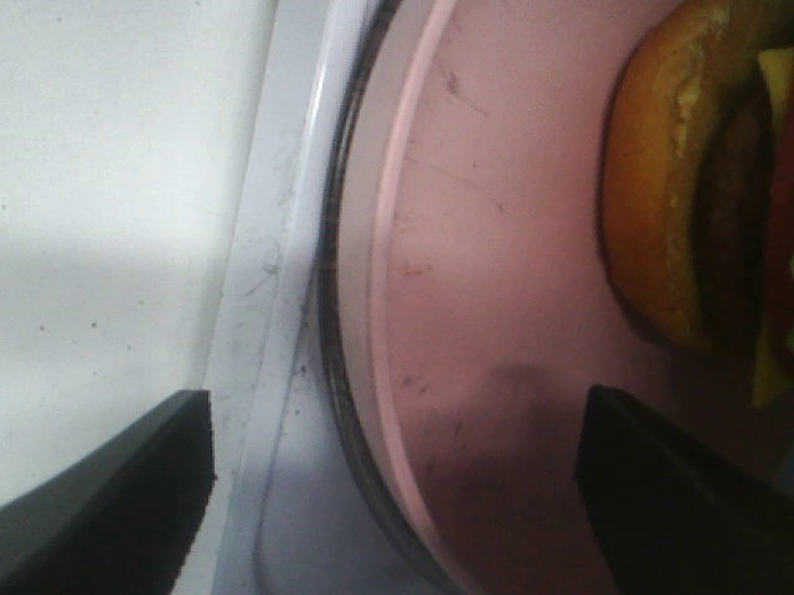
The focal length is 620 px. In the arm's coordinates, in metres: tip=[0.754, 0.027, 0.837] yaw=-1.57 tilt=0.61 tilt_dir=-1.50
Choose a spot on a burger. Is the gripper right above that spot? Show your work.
Burger: at (695, 185)
Where the gripper would land: (329, 381)
Offset right in the image ≈ 0.085 m
Offset up in the image ≈ 0.041 m
Image right, in the arm's axes = (cos(yaw), sin(yaw)) = (cos(-1.57), sin(-1.57)) = (0.001, -1.000)
Image up, in the arm's axes = (-sin(yaw), cos(yaw)) = (1.000, 0.001)
Move = offset right · image right + offset up · image up = 0.085 · (0.001, -1.000) + 0.041 · (1.000, 0.001) = (0.041, -0.085) m
New position = tip + move = (0.754, 0.027) + (0.041, -0.085) = (0.795, -0.058) m
Distance to move = √(0.041² + (-0.085)²) = 0.094 m
Lined up (within 0.02 m)? 0.094 ≥ 0.02, so no
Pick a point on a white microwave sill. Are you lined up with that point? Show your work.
White microwave sill: at (279, 309)
Where the gripper would land: (329, 381)
Offset right in the image ≈ -0.009 m
Offset up in the image ≈ 0.019 m
Image right, in the arm's axes = (cos(yaw), sin(yaw)) = (cos(-1.57), sin(-1.57)) = (0.001, -1.000)
Image up, in the arm's axes = (-sin(yaw), cos(yaw)) = (1.000, 0.001)
Move = offset right · image right + offset up · image up = -0.009 · (0.001, -1.000) + 0.019 · (1.000, 0.001) = (0.019, 0.009) m
New position = tip + move = (0.754, 0.027) + (0.019, 0.009) = (0.773, 0.036) m
Distance to move = √(0.019² + 0.009²) = 0.021 m
Lined up (within 0.02 m)? 0.021 ≥ 0.02, so no
